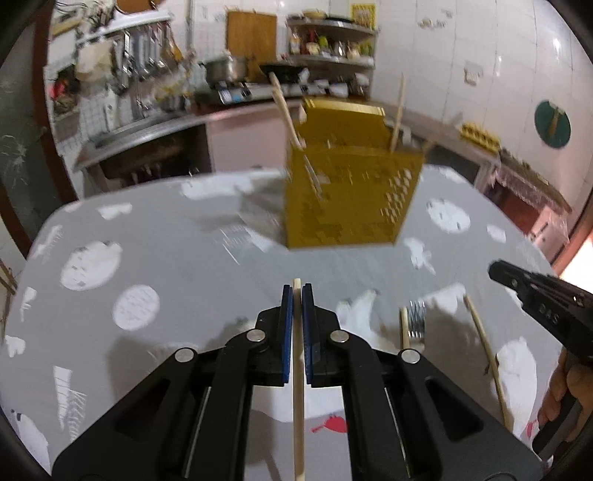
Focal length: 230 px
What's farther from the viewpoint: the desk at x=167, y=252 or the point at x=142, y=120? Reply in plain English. Between the desk at x=167, y=252 and the point at x=142, y=120, the object deeper in the scene is the point at x=142, y=120.
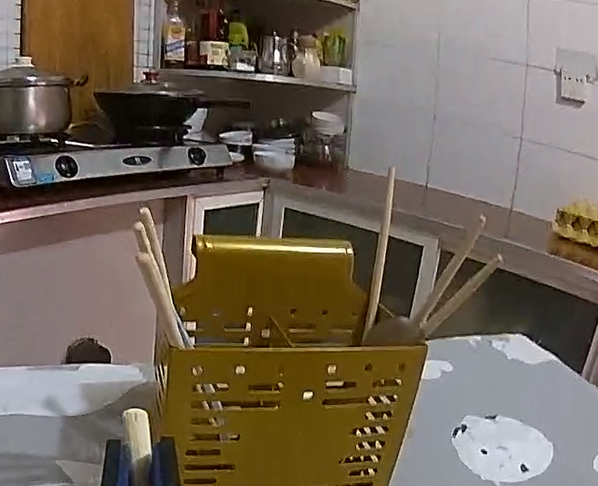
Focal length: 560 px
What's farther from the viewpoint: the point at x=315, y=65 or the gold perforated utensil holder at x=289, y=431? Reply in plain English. Between the point at x=315, y=65 and the gold perforated utensil holder at x=289, y=431, the object deeper in the scene is the point at x=315, y=65.
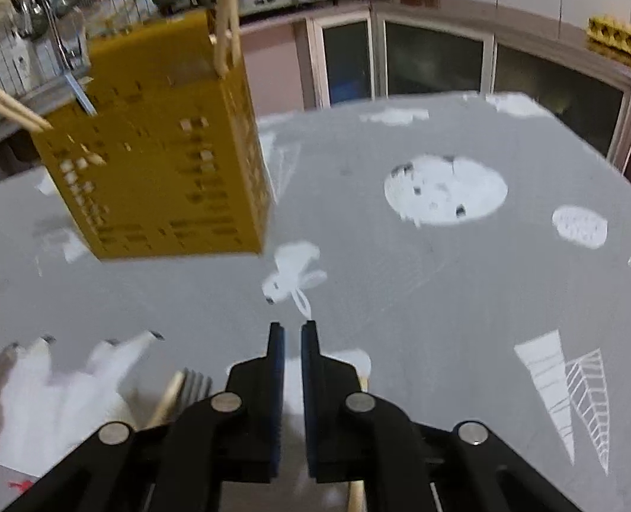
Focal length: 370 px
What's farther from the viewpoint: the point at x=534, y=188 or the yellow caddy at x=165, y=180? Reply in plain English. Between the point at x=534, y=188 and the yellow caddy at x=165, y=180, the object deeper in the scene is the point at x=534, y=188.
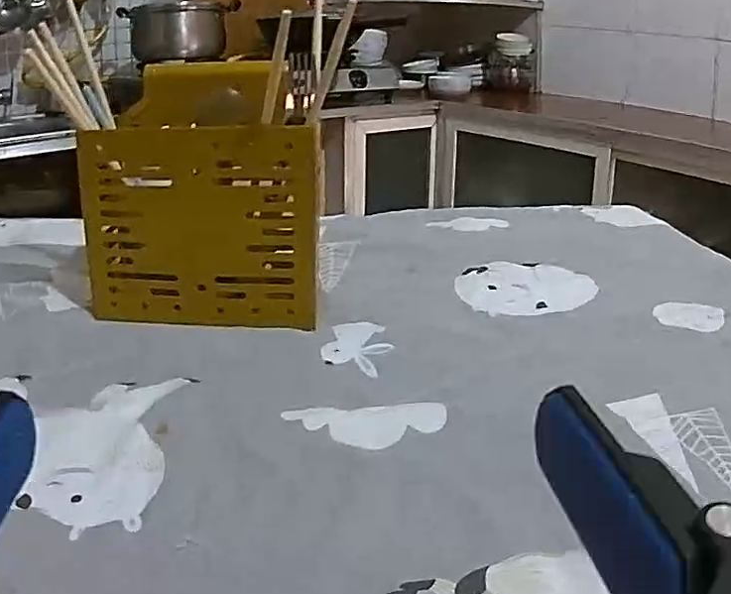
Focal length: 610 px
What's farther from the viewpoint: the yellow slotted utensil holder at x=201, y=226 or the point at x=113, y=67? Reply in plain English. Between the yellow slotted utensil holder at x=201, y=226 and the point at x=113, y=67, the object deeper in the scene is the point at x=113, y=67.
